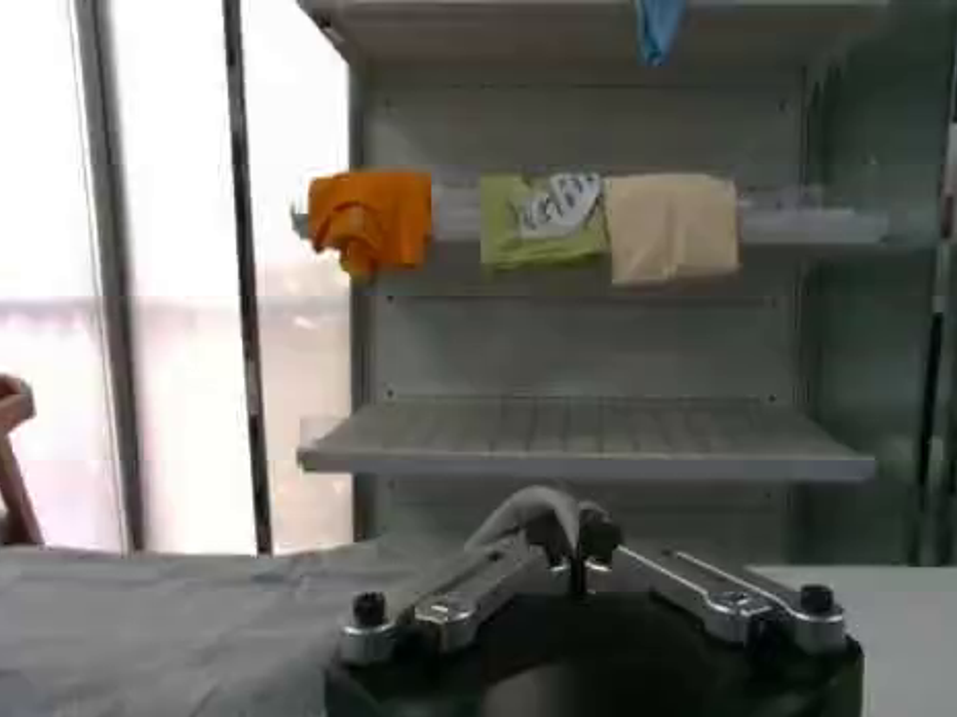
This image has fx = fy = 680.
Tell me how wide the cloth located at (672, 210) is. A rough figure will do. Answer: around 0.18 m
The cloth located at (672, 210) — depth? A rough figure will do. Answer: around 1.00 m
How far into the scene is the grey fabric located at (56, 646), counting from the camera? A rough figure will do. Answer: around 0.41 m
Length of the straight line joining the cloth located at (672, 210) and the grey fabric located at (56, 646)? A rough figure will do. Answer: around 0.87 m
